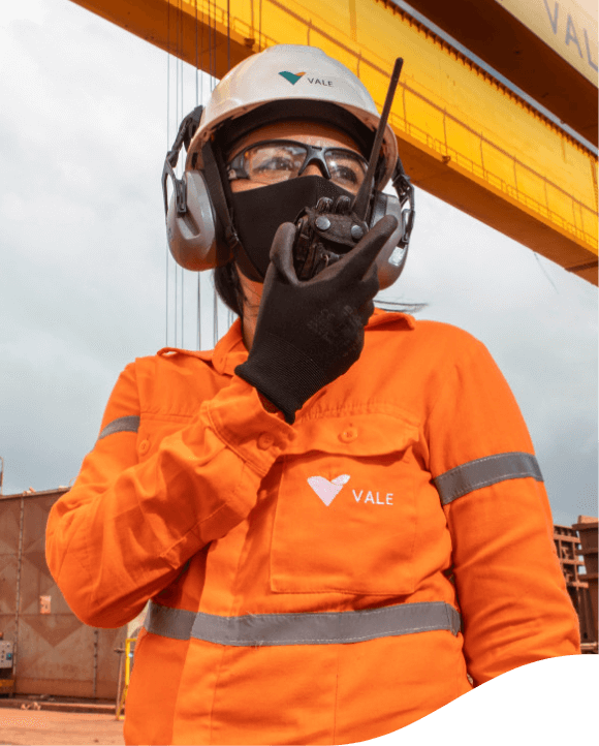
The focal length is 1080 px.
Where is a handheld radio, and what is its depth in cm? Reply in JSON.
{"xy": [343, 214], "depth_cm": 106.6}
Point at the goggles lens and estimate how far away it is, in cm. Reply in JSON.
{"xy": [294, 159], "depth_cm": 128.6}
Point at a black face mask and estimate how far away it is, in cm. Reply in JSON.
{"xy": [273, 215], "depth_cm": 126.1}
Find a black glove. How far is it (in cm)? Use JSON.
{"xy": [311, 320], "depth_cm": 100.3}
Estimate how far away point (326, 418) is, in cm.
113.3
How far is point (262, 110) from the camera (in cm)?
135.7
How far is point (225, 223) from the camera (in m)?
1.332
